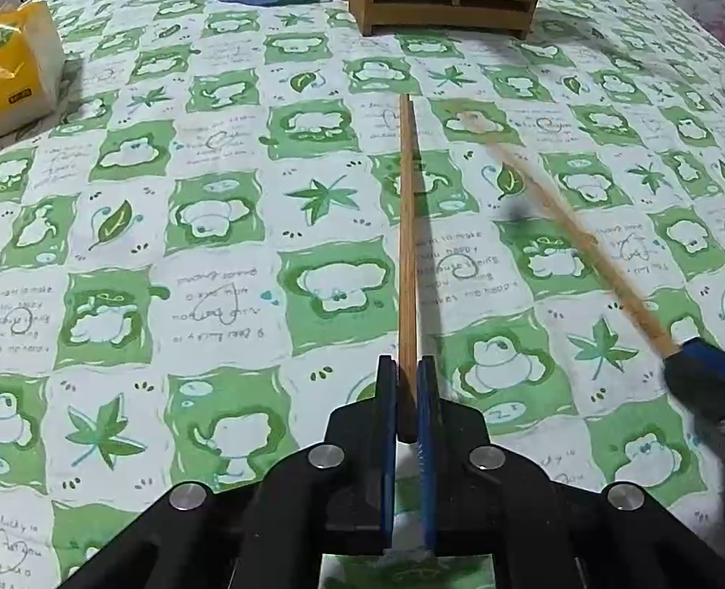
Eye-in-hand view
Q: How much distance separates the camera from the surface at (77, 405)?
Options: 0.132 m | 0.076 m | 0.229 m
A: 0.132 m
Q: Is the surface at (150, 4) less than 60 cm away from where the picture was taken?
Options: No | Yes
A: Yes
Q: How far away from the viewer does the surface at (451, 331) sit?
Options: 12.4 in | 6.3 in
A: 6.3 in
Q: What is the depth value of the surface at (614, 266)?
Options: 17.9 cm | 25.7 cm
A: 17.9 cm
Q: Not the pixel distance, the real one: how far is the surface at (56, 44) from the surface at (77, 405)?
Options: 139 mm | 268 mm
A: 268 mm
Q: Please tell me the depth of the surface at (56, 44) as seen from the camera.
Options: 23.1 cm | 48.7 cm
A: 23.1 cm
